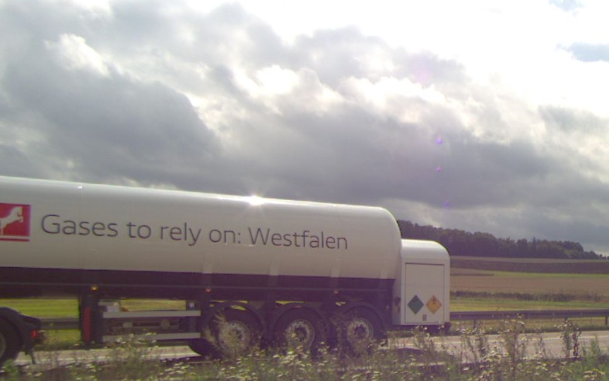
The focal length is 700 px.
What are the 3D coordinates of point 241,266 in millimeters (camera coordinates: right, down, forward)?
(-1207, 1495, 14643)

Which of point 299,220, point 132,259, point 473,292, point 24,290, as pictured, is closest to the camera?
point 24,290

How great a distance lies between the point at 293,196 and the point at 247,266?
1.76 m

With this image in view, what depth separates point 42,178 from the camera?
13.9 metres

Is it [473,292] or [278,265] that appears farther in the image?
[473,292]

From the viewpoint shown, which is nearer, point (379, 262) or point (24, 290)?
point (24, 290)

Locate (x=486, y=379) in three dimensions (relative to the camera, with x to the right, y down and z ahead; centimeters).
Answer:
(102, 102, 375)

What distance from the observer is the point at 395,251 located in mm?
15420

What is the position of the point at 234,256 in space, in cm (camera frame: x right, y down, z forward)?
(-131, 127, 1435)

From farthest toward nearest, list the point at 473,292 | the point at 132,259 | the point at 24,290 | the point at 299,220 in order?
the point at 473,292, the point at 299,220, the point at 132,259, the point at 24,290

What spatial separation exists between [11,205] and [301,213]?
512 centimetres

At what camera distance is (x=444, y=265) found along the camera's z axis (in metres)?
15.9

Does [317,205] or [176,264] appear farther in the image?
[317,205]

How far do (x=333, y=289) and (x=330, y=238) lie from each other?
1061 millimetres

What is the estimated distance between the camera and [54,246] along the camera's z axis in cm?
1339

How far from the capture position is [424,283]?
15838mm

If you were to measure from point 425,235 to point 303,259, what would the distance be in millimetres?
2933

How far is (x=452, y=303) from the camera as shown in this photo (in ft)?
51.3

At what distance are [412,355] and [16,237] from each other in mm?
10099

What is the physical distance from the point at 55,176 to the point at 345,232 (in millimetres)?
5479

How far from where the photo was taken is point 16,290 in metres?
13.9

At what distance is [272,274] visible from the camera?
1453 cm

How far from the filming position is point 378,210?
1573cm
